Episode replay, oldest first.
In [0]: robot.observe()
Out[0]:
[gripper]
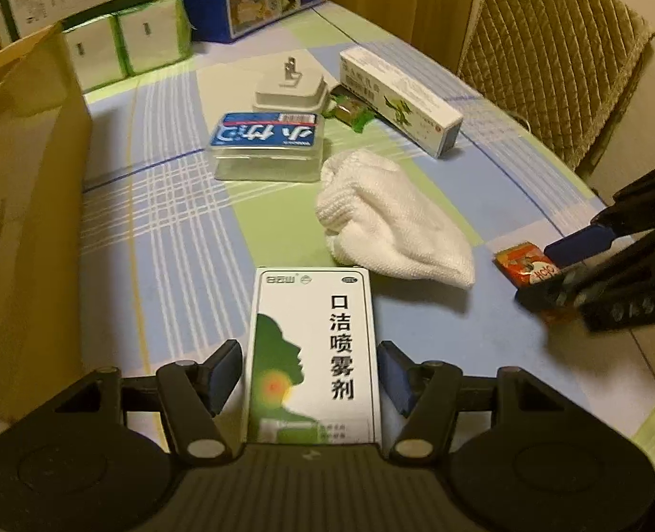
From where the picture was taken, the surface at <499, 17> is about 61.2 cm away.
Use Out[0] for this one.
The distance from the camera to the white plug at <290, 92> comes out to 28.0 cm.
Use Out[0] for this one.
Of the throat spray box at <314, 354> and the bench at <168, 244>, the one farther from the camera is the bench.
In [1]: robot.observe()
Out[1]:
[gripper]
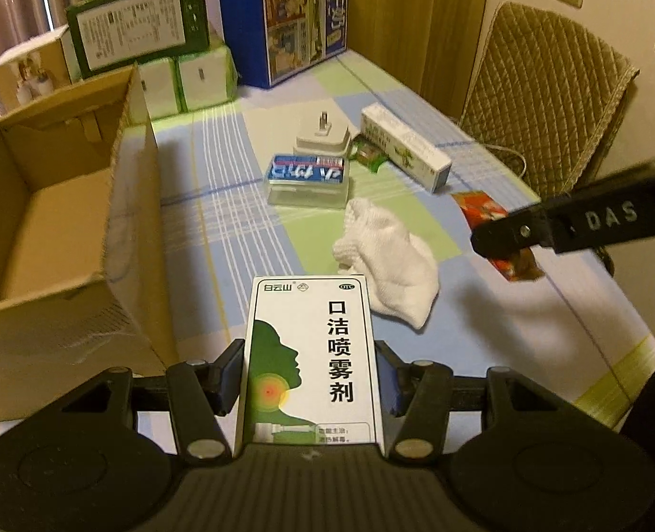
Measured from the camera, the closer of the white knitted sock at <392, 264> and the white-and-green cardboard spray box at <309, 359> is the white-and-green cardboard spray box.
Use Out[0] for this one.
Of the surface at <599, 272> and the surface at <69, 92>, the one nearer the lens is the surface at <599, 272>.
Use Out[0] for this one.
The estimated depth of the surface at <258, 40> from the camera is 42.4 cm.
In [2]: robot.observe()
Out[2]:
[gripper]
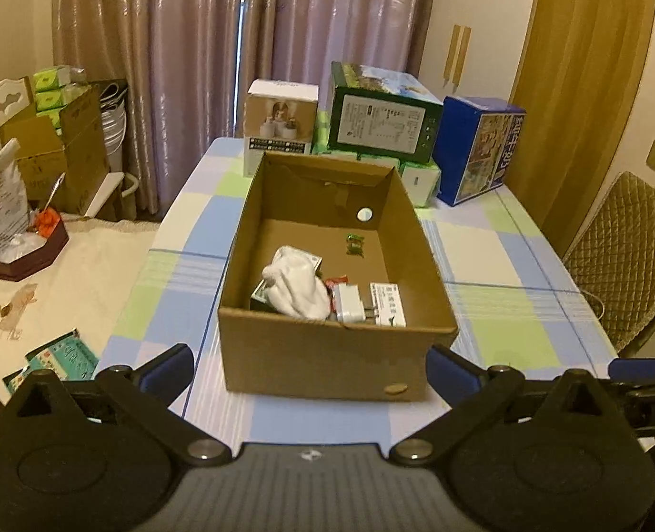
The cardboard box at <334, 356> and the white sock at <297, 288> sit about 10.5 cm from each other.
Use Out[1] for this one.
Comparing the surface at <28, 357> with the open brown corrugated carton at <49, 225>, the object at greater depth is the open brown corrugated carton at <49, 225>.
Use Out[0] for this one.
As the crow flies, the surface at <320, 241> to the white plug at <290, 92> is 14.8 cm.
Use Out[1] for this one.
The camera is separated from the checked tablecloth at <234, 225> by 34.2 cm.
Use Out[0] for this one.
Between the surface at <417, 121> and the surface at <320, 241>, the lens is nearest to the surface at <320, 241>.
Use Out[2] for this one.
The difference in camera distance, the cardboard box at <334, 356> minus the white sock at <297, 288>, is -7.7 cm.
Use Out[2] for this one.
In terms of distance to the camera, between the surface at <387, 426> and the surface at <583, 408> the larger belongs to the surface at <387, 426>.
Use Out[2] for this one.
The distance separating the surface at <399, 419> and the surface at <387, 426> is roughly 1.7 cm.
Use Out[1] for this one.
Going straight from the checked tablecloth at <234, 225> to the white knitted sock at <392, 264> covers 16.4 cm.
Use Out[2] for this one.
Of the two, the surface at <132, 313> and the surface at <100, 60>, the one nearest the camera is the surface at <132, 313>.
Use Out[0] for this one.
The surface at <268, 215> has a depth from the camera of 23.6 cm.
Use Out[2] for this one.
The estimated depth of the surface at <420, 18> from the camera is 128.2 cm.
